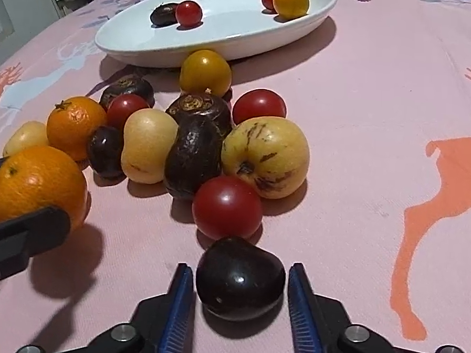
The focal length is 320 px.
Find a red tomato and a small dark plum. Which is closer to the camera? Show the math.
Red tomato: at (228, 207), depth ≈ 13.3 cm
Small dark plum: at (239, 284), depth ≈ 10.4 cm
Compare the depths: 10.4 < 13.3
Answer: small dark plum
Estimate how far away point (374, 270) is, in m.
0.126
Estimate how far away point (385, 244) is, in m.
0.133
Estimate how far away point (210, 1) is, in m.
0.375
